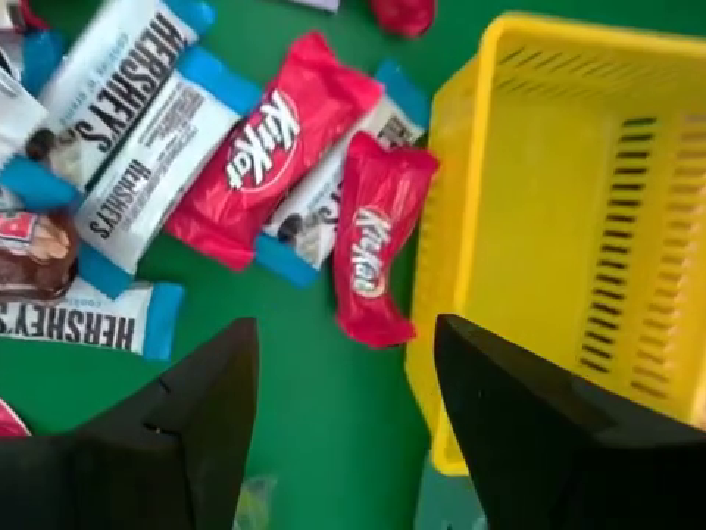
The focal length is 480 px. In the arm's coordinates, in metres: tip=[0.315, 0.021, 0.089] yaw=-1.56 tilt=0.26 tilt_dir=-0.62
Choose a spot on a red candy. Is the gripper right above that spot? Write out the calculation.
Red candy: pixel (321, 94)
Where the gripper would land: (289, 277)
Error right in the picture ≈ 0.011 m
Error up in the picture ≈ 0.071 m
Picture right, in the arm's axes = (cos(yaw), sin(yaw)) = (cos(-1.56), sin(-1.56)) = (0.011, -1.000)
Picture up, in the arm's axes = (-sin(yaw), cos(yaw)) = (1.000, 0.011)
Move = error right × picture right + error up × picture up = 0.011 × (0.011, -1.000) + 0.071 × (1.000, 0.011) = (0.071, -0.010) m
Target = tip + move = (0.315, 0.021) + (0.071, -0.010) = (0.386, 0.011) m
Distance to move = √(0.071² + (-0.010)²) = 0.072 m
Lined up (within 0.02 m)? 0.072 ≥ 0.02, so no
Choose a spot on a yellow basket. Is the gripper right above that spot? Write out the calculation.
Yellow basket: pixel (599, 122)
Where the gripper would land: (289, 277)
Error right in the picture ≈ 0.142 m
Error up in the picture ≈ 0.066 m
Picture right, in the arm's axes = (cos(yaw), sin(yaw)) = (cos(-1.56), sin(-1.56)) = (0.011, -1.000)
Picture up, in the arm's axes = (-sin(yaw), cos(yaw)) = (1.000, 0.011)
Move = error right × picture right + error up × picture up = 0.142 × (0.011, -1.000) + 0.066 × (1.000, 0.011) = (0.068, -0.141) m
Target = tip + move = (0.315, 0.021) + (0.068, -0.141) = (0.383, -0.120) m
Distance to move = √(0.068² + (-0.141)²) = 0.157 m
Lined up (within 0.02 m)? 0.157 ≥ 0.02, so no
